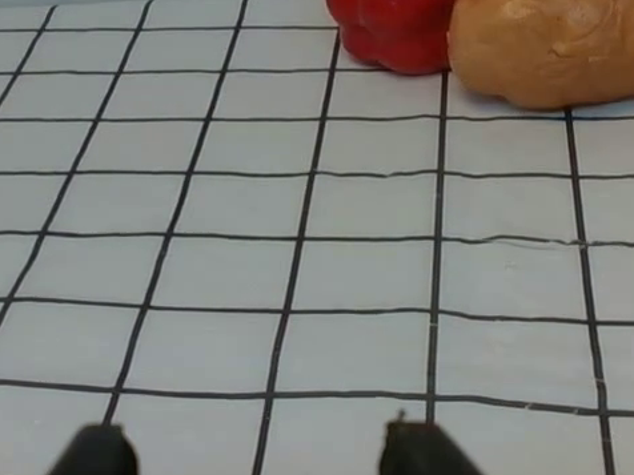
- Estimate the camera's range to pixel (x=29, y=197). Measure in cm. Leave out the unit.
= 44.2
- Looking at this photo, what's the depth of pixel (x=157, y=216)? Measure in cm. Leave out the unit.
= 42.8
- Give the depth of pixel (x=490, y=305) relative to the camera. Measure in cm. Leave out the unit.
= 37.9
- What's the distance to pixel (x=446, y=93) from the camera position? Measure in cm. Leave out the unit.
= 47.8
